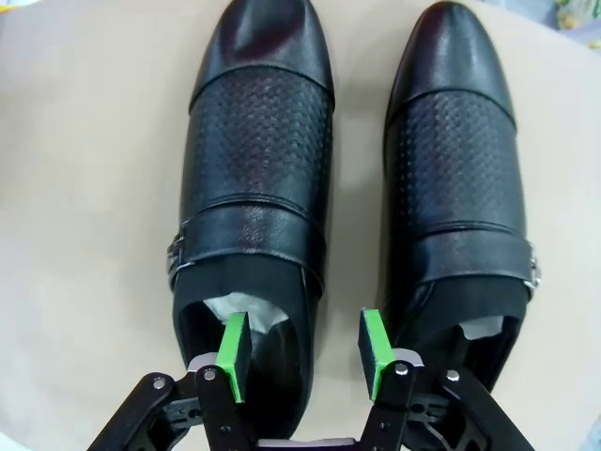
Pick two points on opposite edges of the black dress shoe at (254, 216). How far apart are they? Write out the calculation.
Actual size ≈ 6.9 cm
Endpoints: (180, 212), (324, 221)
Apparent size = sqrt((324 - 180)^2 + (221 - 212)^2) = 144 px
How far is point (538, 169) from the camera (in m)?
0.20
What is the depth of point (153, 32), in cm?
19.4
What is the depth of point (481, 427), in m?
0.07
